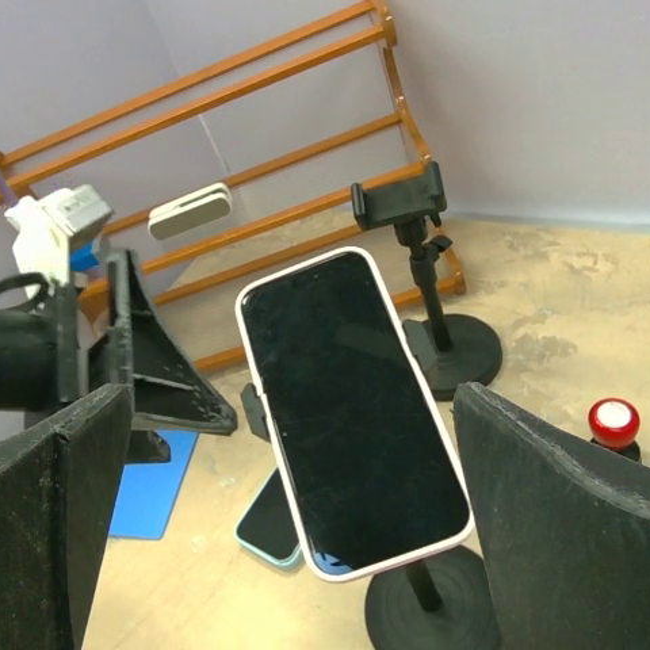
Prompt: Seen from the camera, does reaching the red-capped knob from its right put the hand between the phone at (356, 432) and the red-capped knob?
[A] no
[B] yes
Response: [A] no

Prompt: Quick one, camera's view: which side of the red-capped knob is closer to the gripper, right or left?
[A] left
[B] right
Response: [A] left

